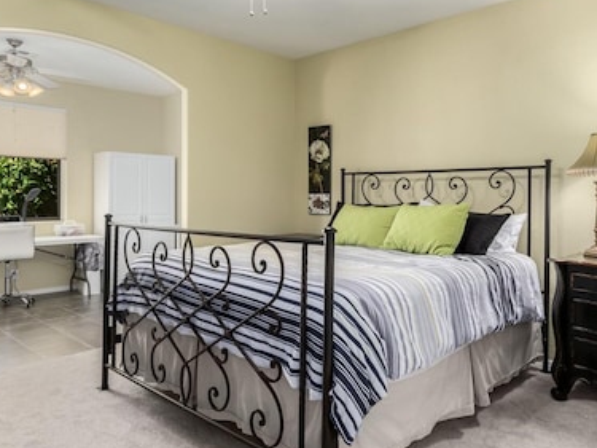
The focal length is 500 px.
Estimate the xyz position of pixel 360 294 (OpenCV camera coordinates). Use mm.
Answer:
(261, 282, 2040)

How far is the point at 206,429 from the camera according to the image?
8.70 feet

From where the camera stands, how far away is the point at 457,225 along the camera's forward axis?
3147 mm

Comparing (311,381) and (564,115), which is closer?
(311,381)

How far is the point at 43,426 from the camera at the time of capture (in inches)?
109

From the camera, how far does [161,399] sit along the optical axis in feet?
9.76

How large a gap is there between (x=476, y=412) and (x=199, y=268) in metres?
1.69

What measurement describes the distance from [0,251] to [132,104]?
260 cm

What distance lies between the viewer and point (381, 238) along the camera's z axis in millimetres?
3568

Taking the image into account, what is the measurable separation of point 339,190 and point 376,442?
2.91 metres

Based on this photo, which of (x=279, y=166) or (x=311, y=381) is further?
(x=279, y=166)

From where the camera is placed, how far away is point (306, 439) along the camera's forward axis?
2030 mm

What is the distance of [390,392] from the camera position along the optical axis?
2.20 m

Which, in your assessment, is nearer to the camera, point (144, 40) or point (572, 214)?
point (572, 214)

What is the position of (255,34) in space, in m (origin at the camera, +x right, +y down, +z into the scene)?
(-0.36, -1.68, 4.43)

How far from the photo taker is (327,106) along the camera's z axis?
4.86m

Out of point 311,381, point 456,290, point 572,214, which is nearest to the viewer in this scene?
point 311,381

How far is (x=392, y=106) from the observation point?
426 centimetres

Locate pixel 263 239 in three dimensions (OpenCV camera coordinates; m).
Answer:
(-0.13, 0.06, 2.07)

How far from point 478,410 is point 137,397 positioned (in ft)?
6.35

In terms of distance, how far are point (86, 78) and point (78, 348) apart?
3589 millimetres

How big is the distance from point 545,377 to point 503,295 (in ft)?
2.73

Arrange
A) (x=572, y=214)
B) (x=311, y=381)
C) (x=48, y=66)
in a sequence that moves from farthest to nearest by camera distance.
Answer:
(x=48, y=66) > (x=572, y=214) > (x=311, y=381)
